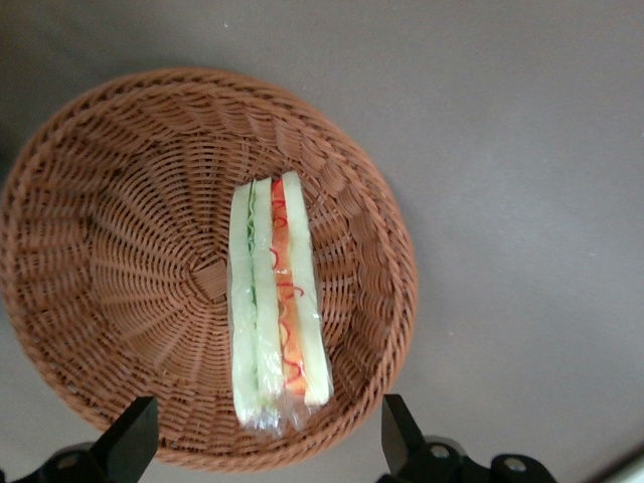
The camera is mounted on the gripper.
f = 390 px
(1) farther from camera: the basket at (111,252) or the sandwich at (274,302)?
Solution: basket
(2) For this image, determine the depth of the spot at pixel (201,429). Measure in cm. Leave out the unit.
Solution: 30.9
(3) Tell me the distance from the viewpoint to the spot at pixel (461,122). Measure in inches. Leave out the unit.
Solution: 10.5
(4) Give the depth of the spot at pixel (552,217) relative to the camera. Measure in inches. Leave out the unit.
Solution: 11.0
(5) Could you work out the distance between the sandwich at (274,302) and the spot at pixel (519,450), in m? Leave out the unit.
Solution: 0.273
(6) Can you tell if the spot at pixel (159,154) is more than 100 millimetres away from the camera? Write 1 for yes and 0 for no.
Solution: 1
